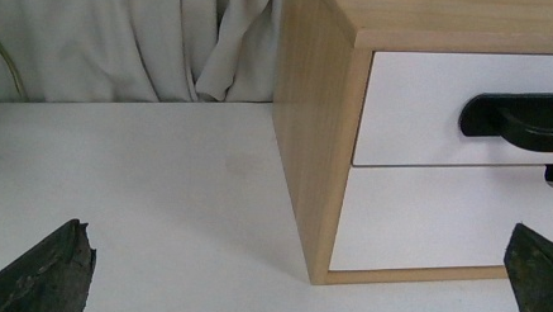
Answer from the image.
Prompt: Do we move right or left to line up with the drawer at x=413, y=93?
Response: Easy: right.

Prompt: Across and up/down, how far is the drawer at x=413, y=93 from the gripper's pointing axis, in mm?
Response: Move the gripper 88mm to the right and 51mm down.

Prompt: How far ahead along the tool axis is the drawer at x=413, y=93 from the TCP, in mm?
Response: The drawer at x=413, y=93: 191mm.

